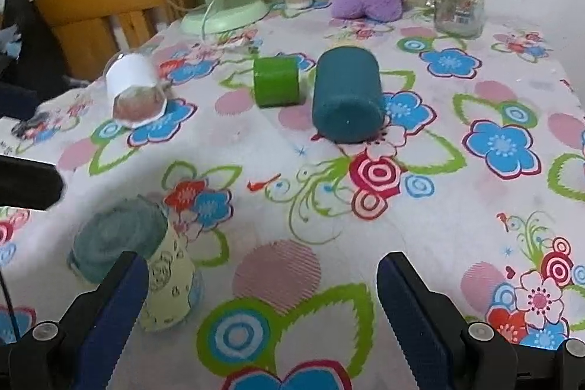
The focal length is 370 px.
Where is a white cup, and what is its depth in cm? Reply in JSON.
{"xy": [131, 90], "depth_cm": 37.9}
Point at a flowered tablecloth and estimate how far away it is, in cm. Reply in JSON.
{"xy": [443, 185], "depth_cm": 26.7}
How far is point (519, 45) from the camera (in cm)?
43.2
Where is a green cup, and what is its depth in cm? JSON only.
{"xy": [277, 81], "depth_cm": 36.5}
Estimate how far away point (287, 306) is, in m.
0.217
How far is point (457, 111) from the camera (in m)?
0.336
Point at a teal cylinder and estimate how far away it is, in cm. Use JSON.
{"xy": [348, 102], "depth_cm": 29.7}
